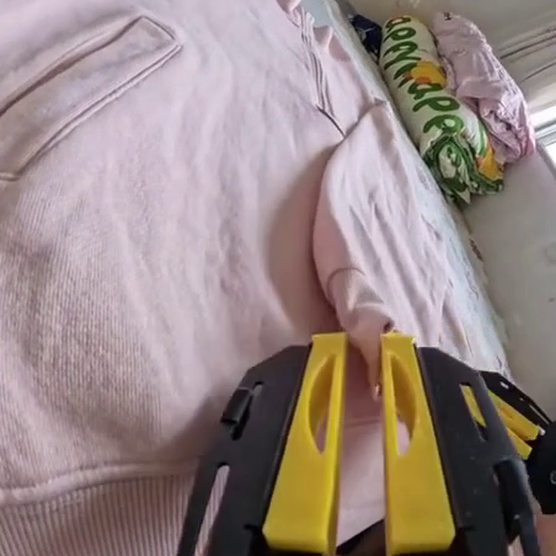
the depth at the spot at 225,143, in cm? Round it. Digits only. 33
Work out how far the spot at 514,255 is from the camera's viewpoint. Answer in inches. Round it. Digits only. 81
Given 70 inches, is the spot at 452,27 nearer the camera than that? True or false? false
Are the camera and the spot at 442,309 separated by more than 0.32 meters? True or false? true
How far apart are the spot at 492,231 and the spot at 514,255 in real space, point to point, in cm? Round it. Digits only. 26
